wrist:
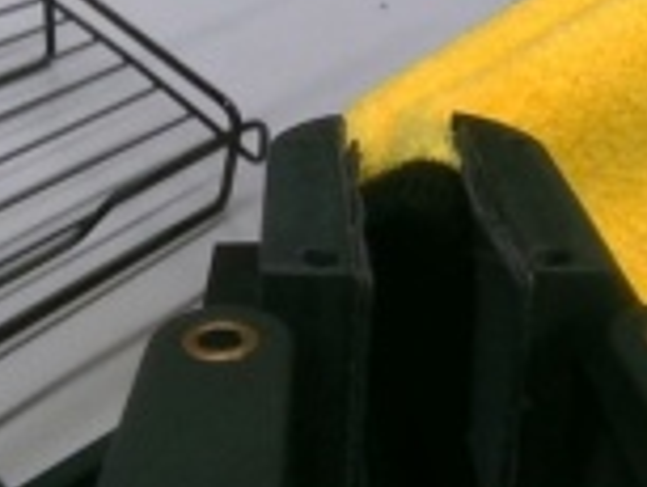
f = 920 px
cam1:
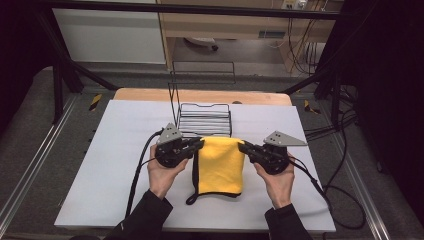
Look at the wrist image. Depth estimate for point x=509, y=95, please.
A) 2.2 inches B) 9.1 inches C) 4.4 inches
C
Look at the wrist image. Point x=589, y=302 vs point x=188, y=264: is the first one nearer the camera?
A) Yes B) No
A
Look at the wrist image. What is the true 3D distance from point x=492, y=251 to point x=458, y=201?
0.4 inches.
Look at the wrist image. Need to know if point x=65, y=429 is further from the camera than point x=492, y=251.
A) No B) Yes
B
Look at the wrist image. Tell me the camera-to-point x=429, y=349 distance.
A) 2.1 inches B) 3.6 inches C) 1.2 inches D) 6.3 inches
B
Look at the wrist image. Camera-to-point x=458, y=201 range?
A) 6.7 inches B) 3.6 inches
B
